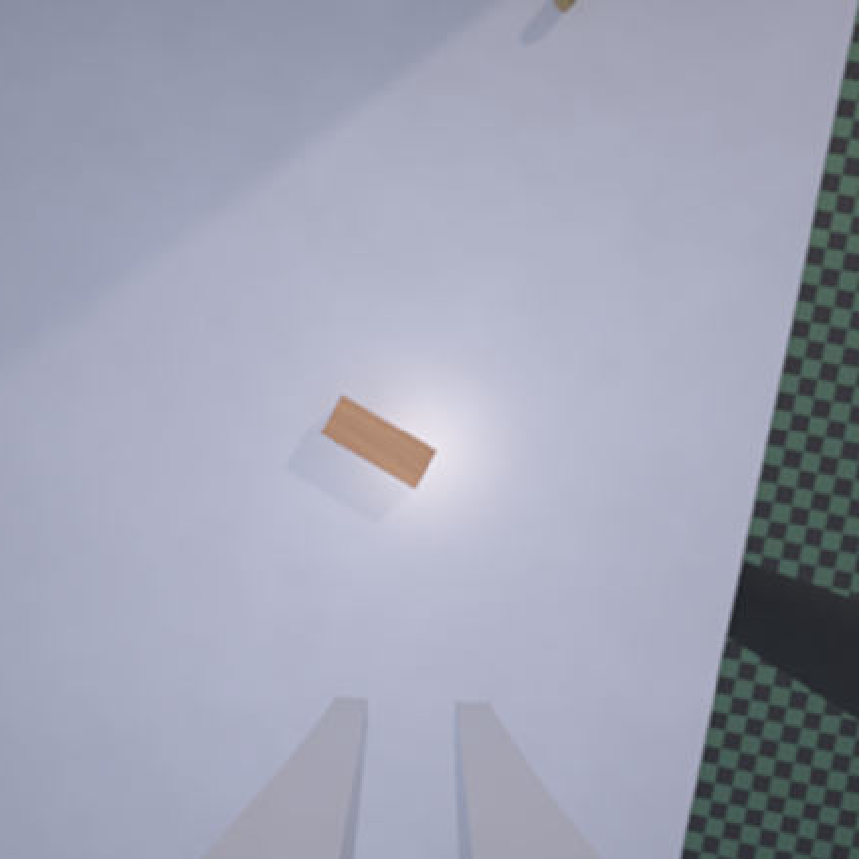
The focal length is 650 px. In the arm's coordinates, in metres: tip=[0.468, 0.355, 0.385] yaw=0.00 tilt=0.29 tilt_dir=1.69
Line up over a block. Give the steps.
Block: pixel (379, 442)
Going straight down, the gripper lands at: (434, 522)
Offset right in the image ≈ -0.036 m
Offset up in the image ≈ 0.049 m
Image right, in the arm's axes = (cos(yaw), sin(yaw)) = (cos(0.00), sin(0.00)) = (1.000, 0.000)
Image up, in the arm's axes = (-sin(yaw), cos(yaw)) = (0.000, 1.000)
Move = offset right × image right + offset up × image up = -0.036 × (1.000, 0.000) + 0.049 × (0.000, 1.000) = (-0.036, 0.049) m
Target = tip + move = (0.468, 0.355) + (-0.036, 0.049) = (0.432, 0.404) m
Length of the move = √((-0.036)² + 0.049²) = 0.061 m
Lined up before moving (within 0.02 m)? 0.061 ≥ 0.02, so no
